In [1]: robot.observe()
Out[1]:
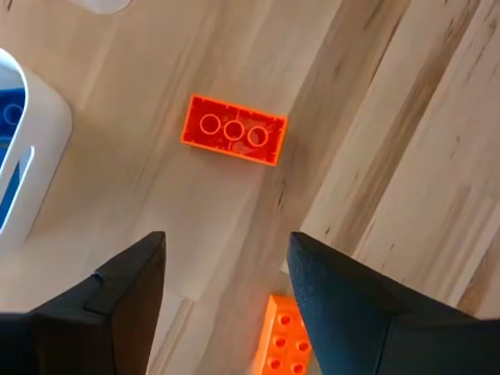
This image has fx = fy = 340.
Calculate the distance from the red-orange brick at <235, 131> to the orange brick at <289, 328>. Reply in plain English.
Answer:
Around 13.8cm.
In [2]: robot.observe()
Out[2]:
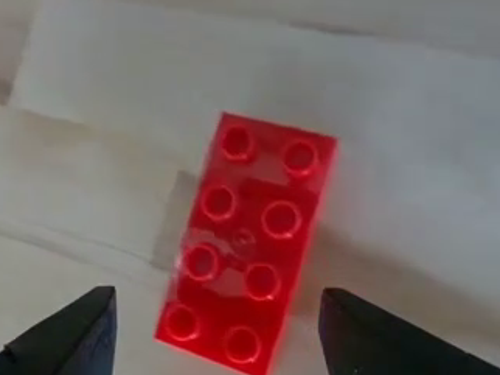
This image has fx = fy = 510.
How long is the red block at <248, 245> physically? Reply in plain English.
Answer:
around 6.2cm
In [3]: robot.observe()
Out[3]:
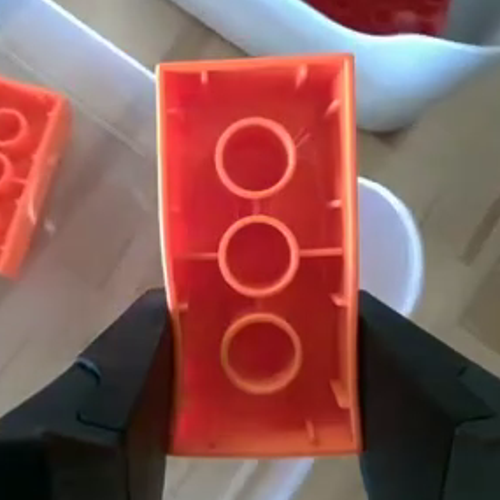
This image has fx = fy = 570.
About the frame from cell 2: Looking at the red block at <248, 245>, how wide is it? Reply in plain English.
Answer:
My estimate is 3.1cm.
